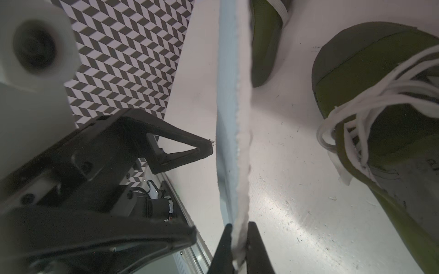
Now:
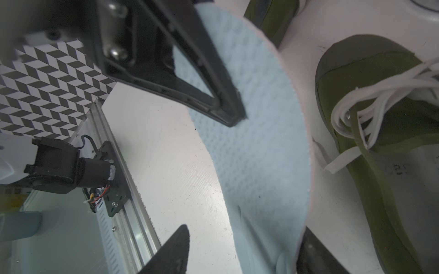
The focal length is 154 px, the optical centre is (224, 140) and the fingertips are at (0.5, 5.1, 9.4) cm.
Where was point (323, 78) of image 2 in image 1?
[319, 85]
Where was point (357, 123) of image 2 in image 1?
[344, 141]
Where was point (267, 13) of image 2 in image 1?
[253, 41]
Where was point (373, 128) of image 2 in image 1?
[361, 146]
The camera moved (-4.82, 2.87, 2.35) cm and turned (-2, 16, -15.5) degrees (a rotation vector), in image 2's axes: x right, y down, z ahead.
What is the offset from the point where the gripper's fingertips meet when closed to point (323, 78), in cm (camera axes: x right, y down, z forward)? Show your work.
Match in image 1: (319, 85)
Lens distortion: small
Corrected for the turn = (319, 85) rotated by (2, -16, 15.5) degrees = (278, 105)
Disparity in x = 278 - 323 = -45 px
Pixels from centre = 278 - 224 = 54 px
Depth = (focal length · move right - pixels from centre · move ahead) / disparity = (154 · (-4.82) - 54 · 2.35) / (-45) = (-742.28 - 126.9) / (-45) = -869.18 / (-45) = 19.3 cm
Right of the camera ≈ 12.3 cm
Down from the camera ≈ -7.3 cm
From the fingertips = (right, down, depth) - fingertips = (12.3, -7.3, 19.3) - (0.5, 5.1, 9.4) = (11.8, -12.4, 9.9) cm
Between the fingers? no
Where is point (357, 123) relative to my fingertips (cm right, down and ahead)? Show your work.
Match in image 1: (344, 141)
Lens distortion: small
Corrected for the turn = (344, 141) rotated by (2, -16, 15.5) degrees = (283, 158)
Disparity in x = 283 - 357 = -74 px
Pixels from centre = 283 - 224 = 59 px
Depth = (focal length · move right - pixels from centre · move ahead) / disparity = (154 · (-4.82) - 59 · 2.35) / (-74) = (-742.28 - 138.65) / (-74) = -880.93 / (-74) = 11.9 cm
Right of the camera = (x - centre x) · depth / focal length = (357 - 224) · 11.9 / 154 = 10.3 cm
Down from the camera = (y - centre y) · depth / focal length = (123 - 140) · 11.9 / 154 = -1.3 cm
From the fingertips = (right, down, depth) - fingertips = (10.3, -1.3, 11.9) - (0.5, 5.1, 9.4) = (9.8, -6.4, 2.5) cm
Between the fingers? no
